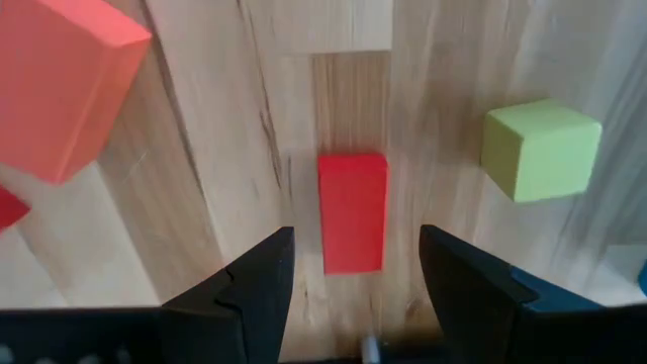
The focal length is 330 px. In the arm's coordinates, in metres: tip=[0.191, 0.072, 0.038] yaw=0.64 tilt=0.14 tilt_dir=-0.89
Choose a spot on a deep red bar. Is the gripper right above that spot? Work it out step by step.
Deep red bar: at (353, 212)
Going straight down, the gripper lands at: (353, 182)
Offset right in the picture ≈ 0.000 m
Offset up in the picture ≈ -0.016 m
Picture right, in the arm's axes = (cos(yaw), sin(yaw)) = (cos(0.64), sin(0.64)) = (0.802, 0.597)
Picture up, in the arm's axes = (-sin(yaw), cos(yaw)) = (-0.597, 0.802)
Move = offset right × picture right + offset up × picture up = 0.000 × (0.802, 0.597) + (-0.016) × (-0.597, 0.802) = (0.010, -0.013) m
Target = tip + move = (0.191, 0.072) + (0.010, -0.013) = (0.201, 0.059) m
Length of the move = √(0.010² + (-0.013)²) = 0.016 m
Lined up (within 0.02 m)? 0.016 < 0.02, so yes
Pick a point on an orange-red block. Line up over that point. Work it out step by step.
Orange-red block: at (61, 82)
Going straight down, the gripper lands at: (353, 182)
Offset right in the picture ≈ -0.096 m
Offset up in the picture ≈ 0.047 m
Picture right, in the arm's axes = (cos(yaw), sin(yaw)) = (cos(0.64), sin(0.64)) = (0.802, 0.597)
Picture up, in the arm's axes = (-sin(yaw), cos(yaw)) = (-0.597, 0.802)
Move = offset right × picture right + offset up × picture up = -0.096 × (0.802, 0.597) + 0.047 × (-0.597, 0.802) = (-0.105, -0.020) m
Target = tip + move = (0.191, 0.072) + (-0.105, -0.020) = (0.086, 0.052) m
Length of the move = √((-0.105)² + (-0.020)²) = 0.107 m
Lined up before the move (within 0.02 m)? 0.107 ≥ 0.02, so no
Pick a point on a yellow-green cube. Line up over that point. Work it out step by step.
Yellow-green cube: at (540, 150)
Going straight down, the gripper lands at: (353, 182)
Offset right in the picture ≈ 0.068 m
Offset up in the picture ≈ 0.022 m
Picture right, in the arm's axes = (cos(yaw), sin(yaw)) = (cos(0.64), sin(0.64)) = (0.802, 0.597)
Picture up, in the arm's axes = (-sin(yaw), cos(yaw)) = (-0.597, 0.802)
Move = offset right × picture right + offset up × picture up = 0.068 × (0.802, 0.597) + 0.022 × (-0.597, 0.802) = (0.041, 0.058) m
Target = tip + move = (0.191, 0.072) + (0.041, 0.058) = (0.232, 0.130) m
Length of the move = √(0.041² + 0.058²) = 0.071 m
Lined up before the move (within 0.02 m)? 0.071 ≥ 0.02, so no
